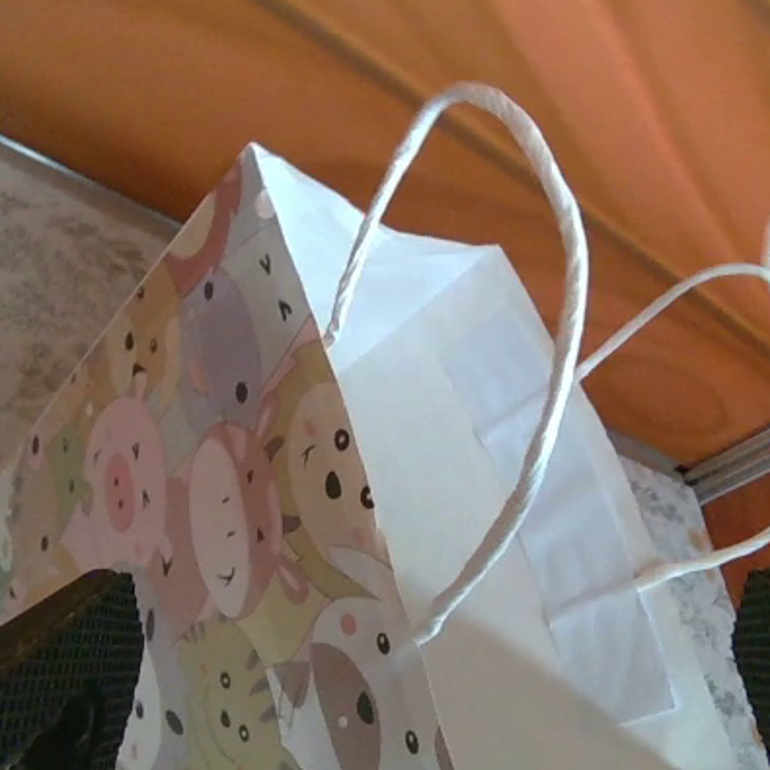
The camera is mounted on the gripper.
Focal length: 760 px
What's the approach-axis offset to the bag seen at column 240, row 457 from the fingertips?
Answer: 105 millimeters
Sideways distance, fingertips to the bag seen at column 240, row 457?
Answer: left 55 millimeters
